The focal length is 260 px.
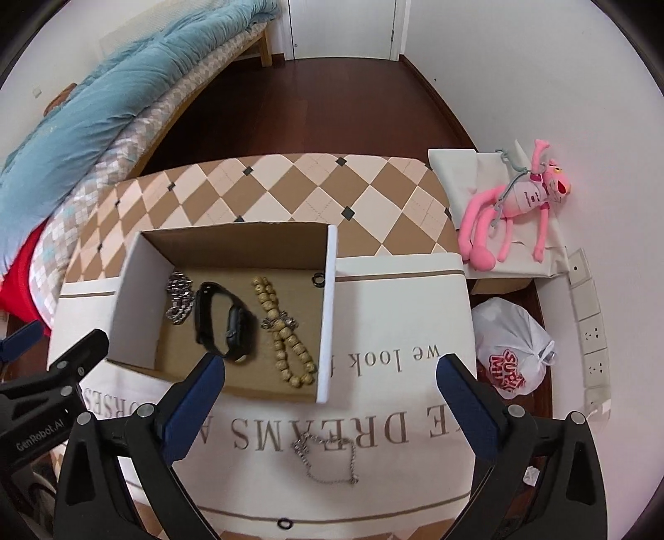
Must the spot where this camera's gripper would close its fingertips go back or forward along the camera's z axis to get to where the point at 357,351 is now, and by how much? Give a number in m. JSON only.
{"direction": "forward", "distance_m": 0.083}

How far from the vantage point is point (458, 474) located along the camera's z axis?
0.162 meters

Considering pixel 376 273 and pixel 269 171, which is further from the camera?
pixel 269 171

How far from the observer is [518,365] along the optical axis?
1.430ft

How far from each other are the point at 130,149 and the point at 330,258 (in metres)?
0.582

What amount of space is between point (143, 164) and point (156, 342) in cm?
53.2

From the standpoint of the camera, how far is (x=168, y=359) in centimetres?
20.6

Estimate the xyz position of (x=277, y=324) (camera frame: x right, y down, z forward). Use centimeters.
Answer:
(-4.3, 3.4, 20.3)

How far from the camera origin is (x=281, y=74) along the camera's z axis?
1.338 m

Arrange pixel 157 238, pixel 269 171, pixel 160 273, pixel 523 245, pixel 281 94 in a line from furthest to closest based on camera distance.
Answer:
pixel 281 94 > pixel 523 245 > pixel 269 171 > pixel 160 273 > pixel 157 238

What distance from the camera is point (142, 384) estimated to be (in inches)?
7.69

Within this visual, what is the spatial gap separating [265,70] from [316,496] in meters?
2.224

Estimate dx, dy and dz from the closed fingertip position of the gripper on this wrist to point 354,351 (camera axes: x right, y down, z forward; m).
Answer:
(0.020, 0.022, 0.083)

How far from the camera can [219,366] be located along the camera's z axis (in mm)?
98

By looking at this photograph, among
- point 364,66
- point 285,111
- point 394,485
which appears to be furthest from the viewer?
point 364,66

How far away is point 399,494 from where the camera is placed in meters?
0.159

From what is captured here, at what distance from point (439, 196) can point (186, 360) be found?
330mm

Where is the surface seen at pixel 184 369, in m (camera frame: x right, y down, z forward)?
(-0.137, 0.082, 0.203)

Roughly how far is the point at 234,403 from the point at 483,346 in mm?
573

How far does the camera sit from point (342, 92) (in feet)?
3.876

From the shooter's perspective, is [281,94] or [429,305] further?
[281,94]

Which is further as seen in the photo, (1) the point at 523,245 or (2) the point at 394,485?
(1) the point at 523,245

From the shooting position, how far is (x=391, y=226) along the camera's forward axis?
26.1 cm

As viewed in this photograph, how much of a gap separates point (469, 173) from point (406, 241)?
0.565 m

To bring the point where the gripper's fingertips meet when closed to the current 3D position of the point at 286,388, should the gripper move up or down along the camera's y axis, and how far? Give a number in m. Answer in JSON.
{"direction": "down", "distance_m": 0.052}

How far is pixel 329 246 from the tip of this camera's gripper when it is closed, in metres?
0.073

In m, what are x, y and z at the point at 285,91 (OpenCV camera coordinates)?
(-0.264, -1.141, 1.203)
